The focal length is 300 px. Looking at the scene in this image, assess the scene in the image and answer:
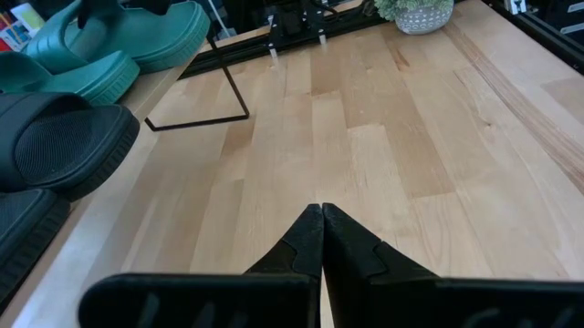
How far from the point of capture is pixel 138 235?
384 millimetres

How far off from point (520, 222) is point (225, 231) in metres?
0.293

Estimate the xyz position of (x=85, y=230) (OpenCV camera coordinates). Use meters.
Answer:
(-0.304, 0.092, 0.425)

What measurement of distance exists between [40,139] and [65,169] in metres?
0.032

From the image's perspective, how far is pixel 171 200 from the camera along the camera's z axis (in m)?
0.415

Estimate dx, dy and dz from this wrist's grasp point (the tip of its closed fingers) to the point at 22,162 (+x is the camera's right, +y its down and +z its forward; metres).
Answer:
(-0.181, -0.022, 0.074)

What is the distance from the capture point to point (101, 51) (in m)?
0.352

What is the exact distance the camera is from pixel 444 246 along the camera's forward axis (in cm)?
26.0

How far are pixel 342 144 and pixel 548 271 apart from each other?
0.239 m

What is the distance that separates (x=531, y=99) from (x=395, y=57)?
21.6 centimetres

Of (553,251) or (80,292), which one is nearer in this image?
(553,251)

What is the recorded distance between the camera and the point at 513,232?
250 mm

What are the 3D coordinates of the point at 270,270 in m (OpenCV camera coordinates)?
(-0.005, 0.021, 0.060)

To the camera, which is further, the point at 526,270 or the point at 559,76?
the point at 559,76

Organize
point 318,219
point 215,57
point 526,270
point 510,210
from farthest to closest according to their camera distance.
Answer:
point 215,57 → point 510,210 → point 526,270 → point 318,219

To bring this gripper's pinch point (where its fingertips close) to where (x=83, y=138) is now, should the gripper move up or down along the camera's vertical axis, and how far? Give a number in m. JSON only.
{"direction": "up", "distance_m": 0.040}

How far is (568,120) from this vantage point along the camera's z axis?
1.024 feet

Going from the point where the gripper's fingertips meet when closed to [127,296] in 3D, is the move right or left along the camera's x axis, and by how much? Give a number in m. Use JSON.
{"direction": "left", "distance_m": 0.030}

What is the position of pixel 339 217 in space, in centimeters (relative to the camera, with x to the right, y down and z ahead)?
(1.4, 1.5, 9.0)

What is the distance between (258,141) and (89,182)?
0.922ft

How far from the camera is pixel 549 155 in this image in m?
0.290

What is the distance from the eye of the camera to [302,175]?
373 mm

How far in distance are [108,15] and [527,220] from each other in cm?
50.5

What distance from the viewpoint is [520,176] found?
284 millimetres

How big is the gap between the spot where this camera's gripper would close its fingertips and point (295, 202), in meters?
0.237

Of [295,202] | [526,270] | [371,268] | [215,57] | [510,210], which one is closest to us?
[371,268]
